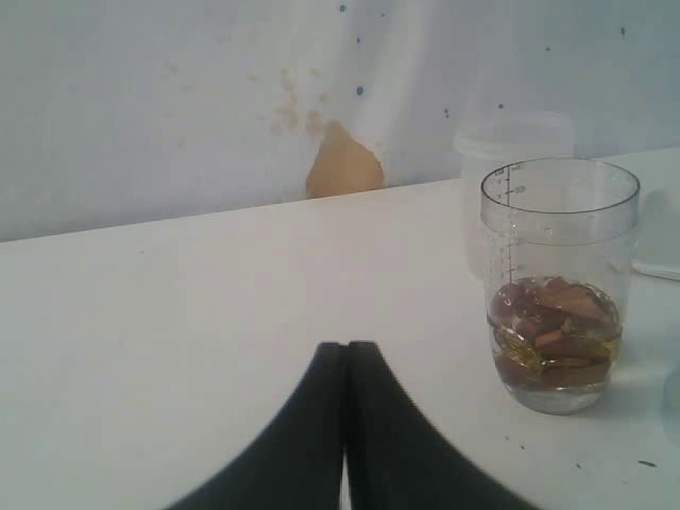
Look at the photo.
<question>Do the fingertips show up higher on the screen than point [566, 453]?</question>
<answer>Yes.</answer>
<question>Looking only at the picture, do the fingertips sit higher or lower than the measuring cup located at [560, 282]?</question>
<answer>Lower.</answer>
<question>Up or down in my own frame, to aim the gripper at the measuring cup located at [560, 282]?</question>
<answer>Down.</answer>
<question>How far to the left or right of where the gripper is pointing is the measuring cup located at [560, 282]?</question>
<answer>Right: 12.1 centimetres.</answer>
